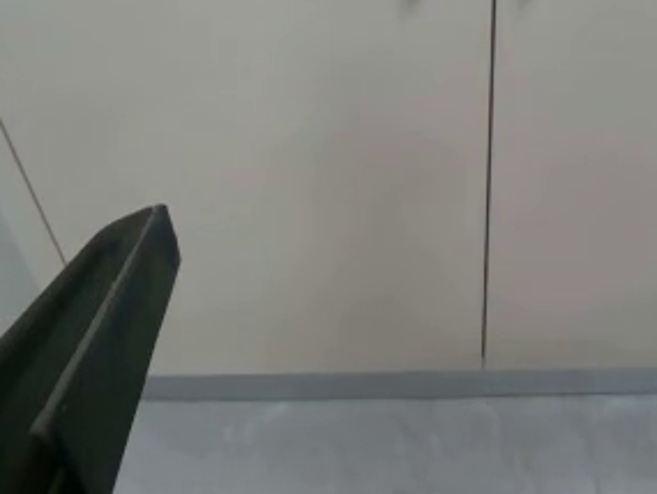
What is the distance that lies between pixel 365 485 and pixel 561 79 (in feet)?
1.61

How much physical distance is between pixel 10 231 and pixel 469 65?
1.462 feet

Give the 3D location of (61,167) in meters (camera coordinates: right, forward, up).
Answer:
(-0.228, 0.665, 0.068)

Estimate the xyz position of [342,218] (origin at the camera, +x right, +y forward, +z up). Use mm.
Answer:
(13, 669, 26)

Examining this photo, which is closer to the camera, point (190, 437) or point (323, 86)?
point (323, 86)

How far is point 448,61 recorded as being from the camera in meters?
0.56

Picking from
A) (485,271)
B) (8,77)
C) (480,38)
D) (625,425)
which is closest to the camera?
(480,38)

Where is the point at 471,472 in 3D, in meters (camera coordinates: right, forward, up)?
(0.159, 0.811, -0.250)

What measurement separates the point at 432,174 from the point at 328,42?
142 millimetres

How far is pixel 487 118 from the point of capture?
58.7 centimetres

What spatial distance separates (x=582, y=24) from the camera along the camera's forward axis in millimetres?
527

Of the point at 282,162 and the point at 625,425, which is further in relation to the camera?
the point at 625,425

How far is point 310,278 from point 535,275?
21.5 centimetres

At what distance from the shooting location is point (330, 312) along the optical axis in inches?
29.54

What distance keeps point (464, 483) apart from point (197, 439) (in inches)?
12.47

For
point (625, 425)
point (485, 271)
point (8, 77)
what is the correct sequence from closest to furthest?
point (8, 77), point (485, 271), point (625, 425)

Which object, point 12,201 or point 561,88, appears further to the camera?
point 12,201

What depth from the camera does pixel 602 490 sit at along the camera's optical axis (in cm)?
77.0

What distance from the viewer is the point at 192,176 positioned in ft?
2.15

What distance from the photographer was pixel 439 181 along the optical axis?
2.073 feet

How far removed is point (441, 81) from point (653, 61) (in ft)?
0.52

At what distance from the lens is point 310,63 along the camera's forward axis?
574mm

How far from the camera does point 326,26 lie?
55.3 cm
